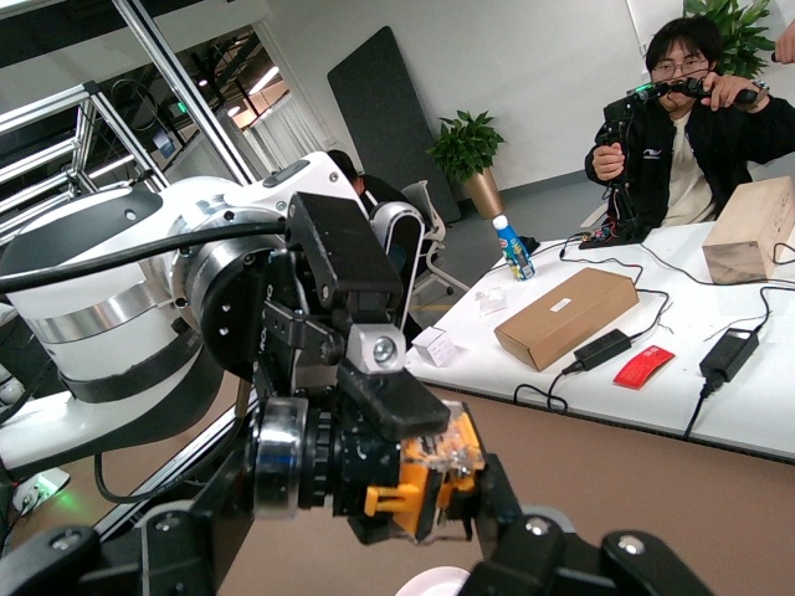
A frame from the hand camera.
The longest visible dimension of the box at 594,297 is 12.0 in.
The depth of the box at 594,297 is 42.0 in.
